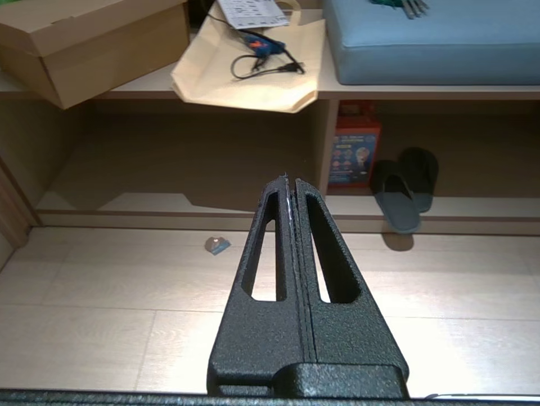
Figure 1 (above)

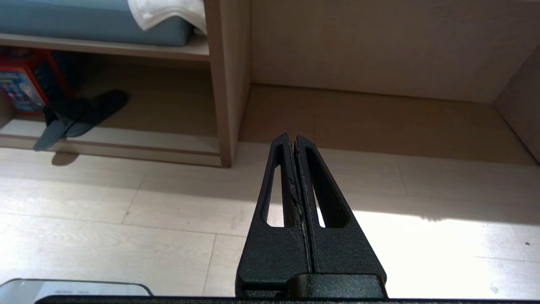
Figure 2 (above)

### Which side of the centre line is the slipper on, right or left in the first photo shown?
Right.

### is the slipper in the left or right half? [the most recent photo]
Left.

